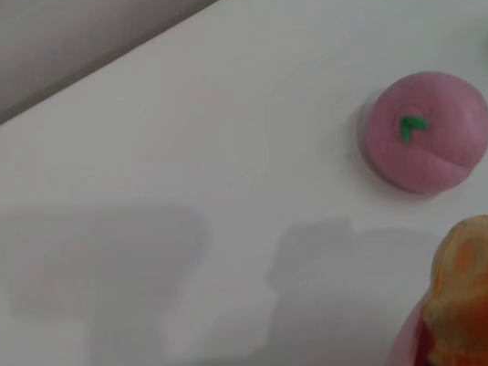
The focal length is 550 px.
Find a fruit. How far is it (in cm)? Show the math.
Pixel: (427, 130)
Endpoints: (388, 181), (465, 80)
Apparent size = √((465 − 388)² + (181 − 80)²) = 127 px
Physical size ≈ 6.5 cm
Distance = focal length × physical size / apparent size = 550 × 6.5 / 127 = 28.1 cm
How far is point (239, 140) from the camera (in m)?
0.31
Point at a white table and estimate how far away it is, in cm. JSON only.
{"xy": [194, 158], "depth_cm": 30.4}
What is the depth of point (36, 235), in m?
0.27
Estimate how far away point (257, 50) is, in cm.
34.6
